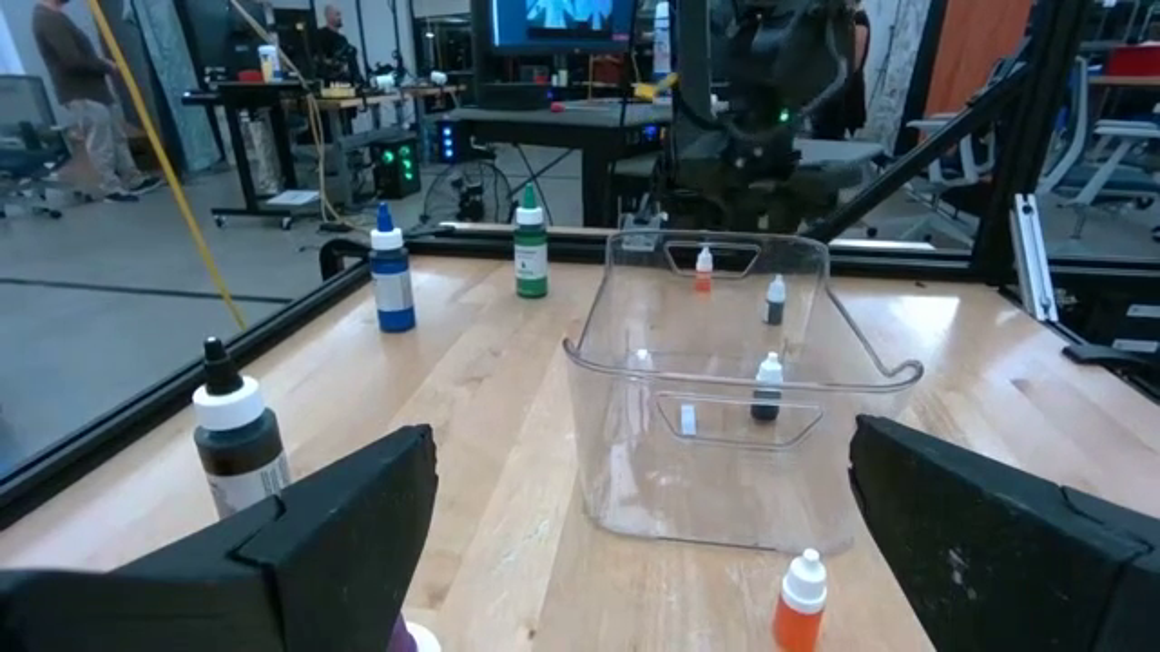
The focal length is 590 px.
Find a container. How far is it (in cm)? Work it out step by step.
Position in the image: (698, 473)
Edge pixels: (570, 371), (902, 407)
Size in the image = √((902 - 570)² + (407 - 371)²) = 334 px
Physical size ≈ 14.3 cm
Depth = focal length × physical size / size in the image = 590 × 14.3 / 334 = 25.3 cm
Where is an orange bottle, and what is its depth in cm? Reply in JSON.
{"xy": [803, 585], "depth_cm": 23.3}
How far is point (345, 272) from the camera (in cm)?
65.7
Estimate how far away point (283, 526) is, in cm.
6.6
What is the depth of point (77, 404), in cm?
189.7
